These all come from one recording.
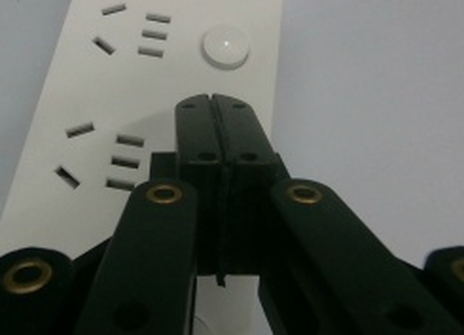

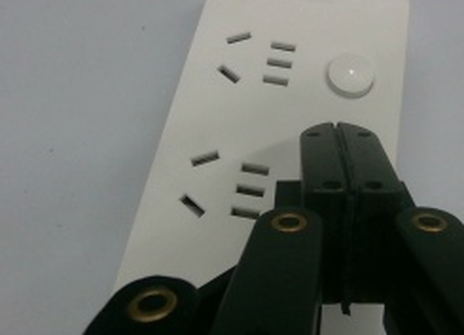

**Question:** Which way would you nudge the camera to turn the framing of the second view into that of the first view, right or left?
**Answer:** right

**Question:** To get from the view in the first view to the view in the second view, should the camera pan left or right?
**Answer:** left

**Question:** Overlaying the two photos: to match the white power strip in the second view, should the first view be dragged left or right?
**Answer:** right

